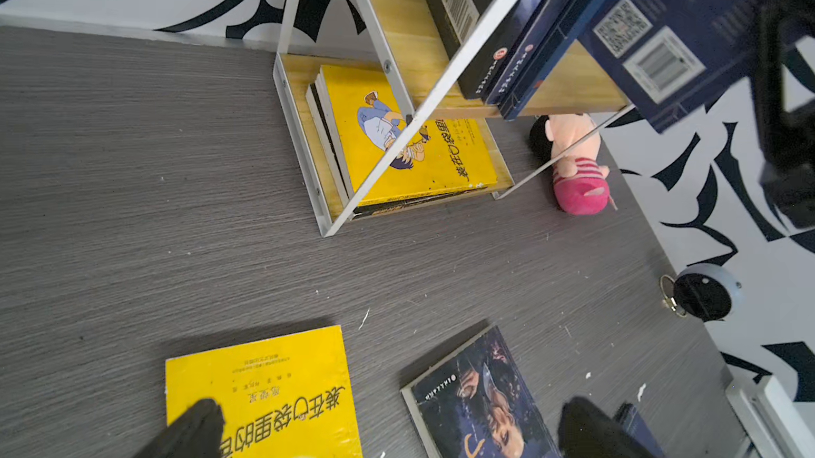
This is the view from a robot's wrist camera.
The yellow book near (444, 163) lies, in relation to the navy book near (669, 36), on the left side of it in the image.
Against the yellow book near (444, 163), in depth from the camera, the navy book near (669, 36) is closer.
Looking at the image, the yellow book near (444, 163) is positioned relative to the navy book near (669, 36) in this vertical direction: down.
